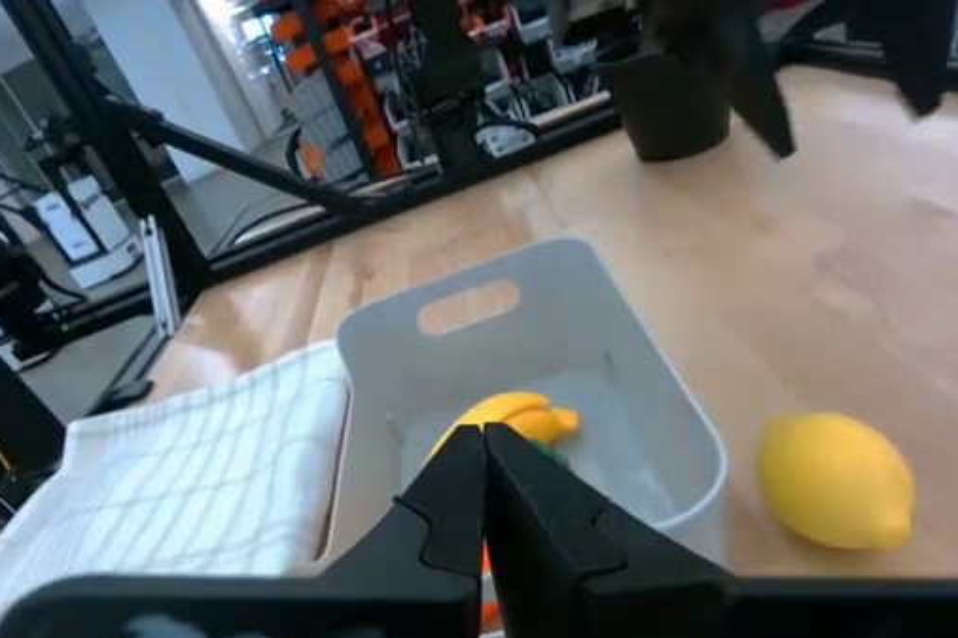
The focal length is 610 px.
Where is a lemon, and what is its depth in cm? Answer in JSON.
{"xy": [835, 474], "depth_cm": 19.7}
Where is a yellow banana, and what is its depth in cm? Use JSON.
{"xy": [523, 409], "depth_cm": 29.6}
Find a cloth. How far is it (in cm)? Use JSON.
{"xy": [186, 493], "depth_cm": 36.9}
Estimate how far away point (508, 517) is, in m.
0.08
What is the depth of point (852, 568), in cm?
20.4
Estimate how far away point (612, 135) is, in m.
0.68
